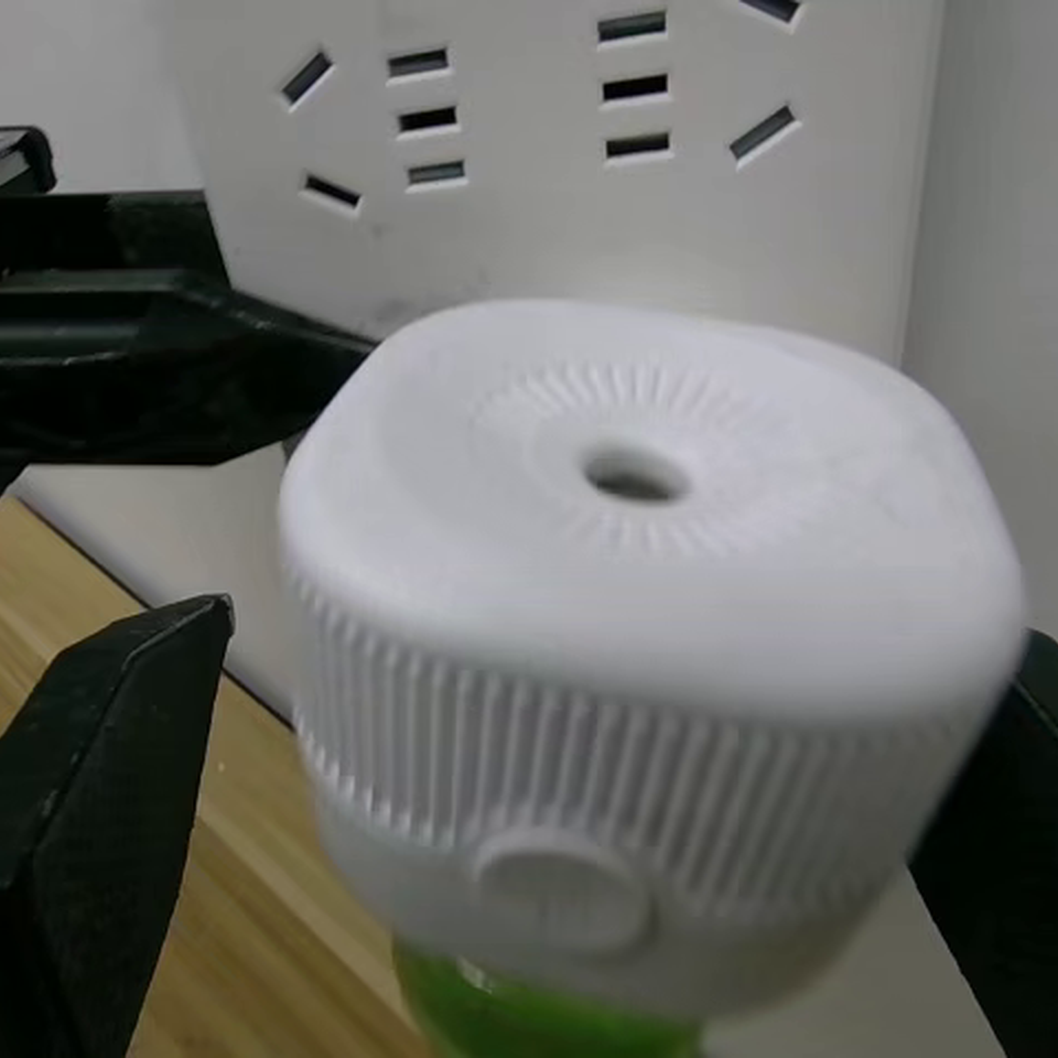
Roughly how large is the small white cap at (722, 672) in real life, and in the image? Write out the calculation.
Real span ≈ 5.7 cm
Edge pixels: (287, 564), (976, 736)
Apparent span = √((976 - 287)² + (736 - 564)²) = 710 px
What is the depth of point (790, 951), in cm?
7.7
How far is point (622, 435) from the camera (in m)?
0.082
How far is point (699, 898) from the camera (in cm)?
7.1
